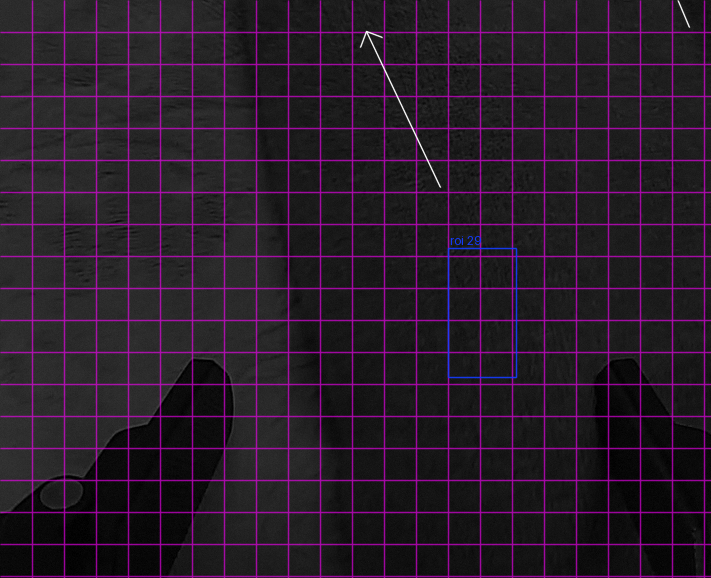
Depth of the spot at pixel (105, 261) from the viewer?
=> 16.8 centimetres
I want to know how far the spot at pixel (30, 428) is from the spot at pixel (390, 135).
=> 13.2 centimetres
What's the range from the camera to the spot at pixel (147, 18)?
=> 17.1 centimetres
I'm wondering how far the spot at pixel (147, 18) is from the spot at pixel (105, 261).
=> 7.5 centimetres
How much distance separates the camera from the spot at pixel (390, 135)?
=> 15.5 centimetres
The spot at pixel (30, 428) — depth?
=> 16.1 centimetres
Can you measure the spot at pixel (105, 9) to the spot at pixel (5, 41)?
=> 3.5 centimetres
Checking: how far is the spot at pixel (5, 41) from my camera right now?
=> 16.2 centimetres
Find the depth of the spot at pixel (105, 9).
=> 16.8 centimetres
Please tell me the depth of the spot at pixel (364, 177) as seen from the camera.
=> 15.7 centimetres
